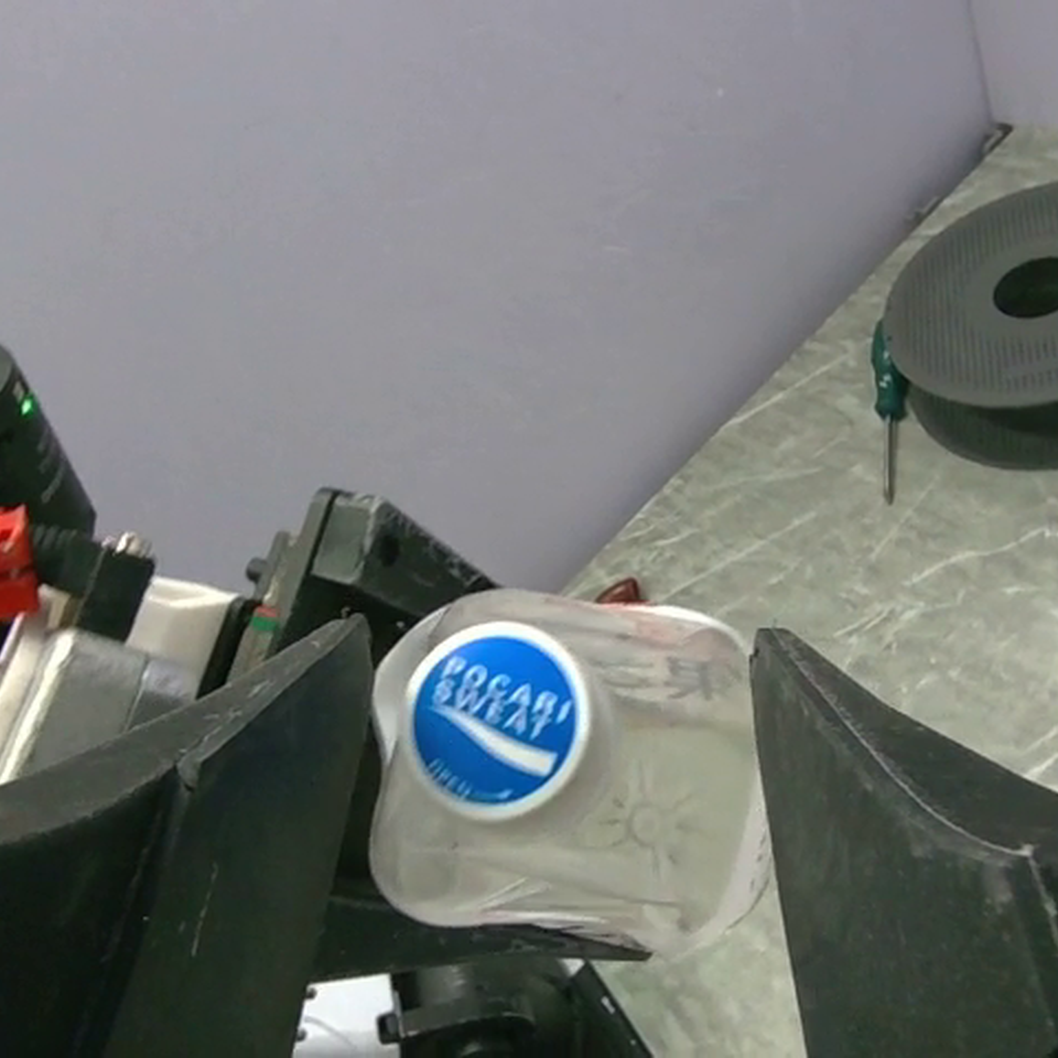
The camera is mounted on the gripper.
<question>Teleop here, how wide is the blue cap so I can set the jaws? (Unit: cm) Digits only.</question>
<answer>2.6</answer>
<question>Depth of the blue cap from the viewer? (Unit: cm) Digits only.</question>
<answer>13.8</answer>
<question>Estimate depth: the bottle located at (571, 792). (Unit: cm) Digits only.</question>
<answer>13.6</answer>
